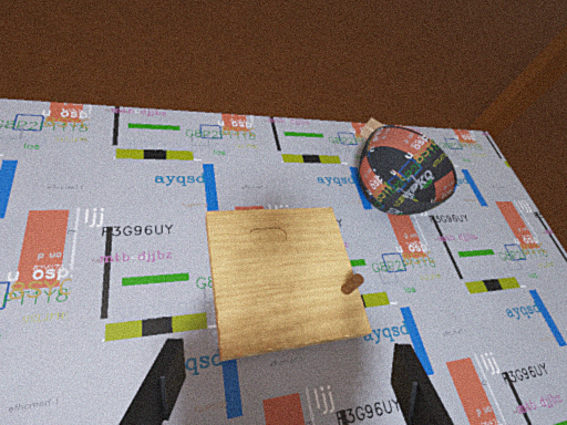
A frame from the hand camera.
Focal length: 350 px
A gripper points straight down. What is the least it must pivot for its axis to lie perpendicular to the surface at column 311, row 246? 0 degrees
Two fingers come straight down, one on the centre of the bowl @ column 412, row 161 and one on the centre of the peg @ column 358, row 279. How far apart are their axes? 148 mm
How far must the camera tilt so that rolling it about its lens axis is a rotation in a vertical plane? 54 degrees
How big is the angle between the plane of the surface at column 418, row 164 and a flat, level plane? 67 degrees
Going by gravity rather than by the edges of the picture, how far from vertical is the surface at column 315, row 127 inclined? 90 degrees
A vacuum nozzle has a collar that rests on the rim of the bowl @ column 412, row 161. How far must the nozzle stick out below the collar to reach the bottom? 50 mm
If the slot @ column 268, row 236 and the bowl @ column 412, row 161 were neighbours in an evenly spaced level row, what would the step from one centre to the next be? 167 mm
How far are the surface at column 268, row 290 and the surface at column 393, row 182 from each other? 213 mm
